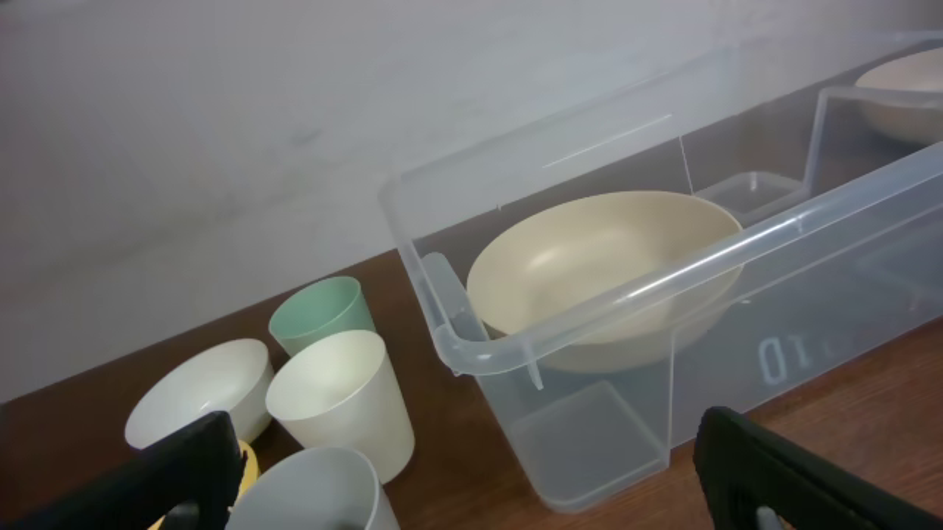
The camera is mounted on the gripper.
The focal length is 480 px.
[request] How far left or right of the fingertips is the cream bowl at (221, 382)? Reply in plain English.
[reply] Should be 23.3 cm to the left.
[request] How far must the end effector move forward until its tips are level with the cream bowl at (221, 382)? Reply in plain English.
[reply] It's 27.7 cm.
